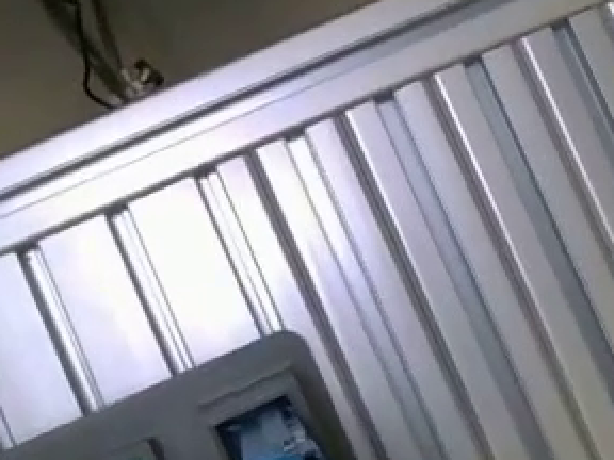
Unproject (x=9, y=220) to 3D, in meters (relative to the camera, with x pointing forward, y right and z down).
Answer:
(0.335, -0.121, -0.004)

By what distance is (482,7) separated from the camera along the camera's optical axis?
357 millimetres

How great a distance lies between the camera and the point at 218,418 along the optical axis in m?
0.289

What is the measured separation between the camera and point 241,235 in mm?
342

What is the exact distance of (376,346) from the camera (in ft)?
1.112

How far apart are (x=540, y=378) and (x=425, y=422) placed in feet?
0.163

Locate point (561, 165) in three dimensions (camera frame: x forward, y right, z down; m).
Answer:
(0.351, 0.104, -0.026)

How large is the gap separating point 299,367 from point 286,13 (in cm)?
94.1

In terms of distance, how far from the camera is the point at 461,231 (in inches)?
13.60

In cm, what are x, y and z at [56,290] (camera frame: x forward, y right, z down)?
(33.5, -10.1, 2.5)

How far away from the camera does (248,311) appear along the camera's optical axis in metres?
0.337

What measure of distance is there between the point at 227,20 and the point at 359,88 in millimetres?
885

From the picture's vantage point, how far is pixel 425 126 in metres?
0.350

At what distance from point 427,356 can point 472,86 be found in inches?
4.45

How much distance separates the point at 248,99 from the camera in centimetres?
35.0

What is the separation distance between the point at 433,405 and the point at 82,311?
0.480 feet

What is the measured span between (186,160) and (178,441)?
0.369ft

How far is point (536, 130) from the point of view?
13.86 inches
